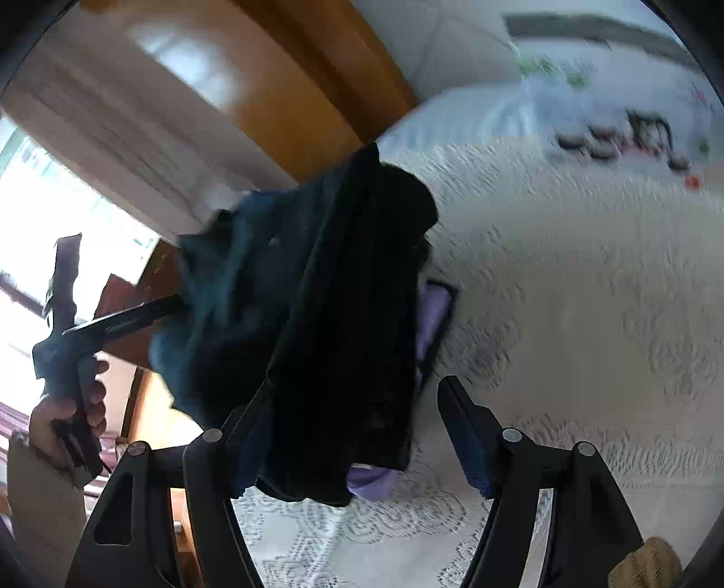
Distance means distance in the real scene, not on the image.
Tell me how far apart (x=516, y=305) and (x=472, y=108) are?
0.912ft

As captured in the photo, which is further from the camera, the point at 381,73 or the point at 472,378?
the point at 381,73

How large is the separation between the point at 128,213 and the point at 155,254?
1.037 feet

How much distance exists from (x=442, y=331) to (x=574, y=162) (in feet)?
0.661

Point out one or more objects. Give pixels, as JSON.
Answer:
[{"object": "black garment", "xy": [353, 316]}]

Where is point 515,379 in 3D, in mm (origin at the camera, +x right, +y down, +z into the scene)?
(96, 46, 147)

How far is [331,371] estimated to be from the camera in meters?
0.104

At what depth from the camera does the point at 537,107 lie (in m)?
0.206

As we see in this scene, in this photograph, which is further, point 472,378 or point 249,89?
point 249,89

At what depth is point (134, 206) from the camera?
0.662 metres

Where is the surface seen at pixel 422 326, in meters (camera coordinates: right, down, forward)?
(0.039, 0.014, 0.167)

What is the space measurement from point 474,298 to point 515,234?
63mm

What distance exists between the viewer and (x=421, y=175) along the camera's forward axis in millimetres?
266

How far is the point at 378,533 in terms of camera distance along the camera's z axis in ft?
0.471

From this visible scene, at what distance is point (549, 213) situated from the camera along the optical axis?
0.172 m

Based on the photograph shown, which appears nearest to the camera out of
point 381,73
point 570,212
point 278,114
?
point 570,212

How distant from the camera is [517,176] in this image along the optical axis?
0.201 meters

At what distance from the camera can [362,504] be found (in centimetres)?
16.0
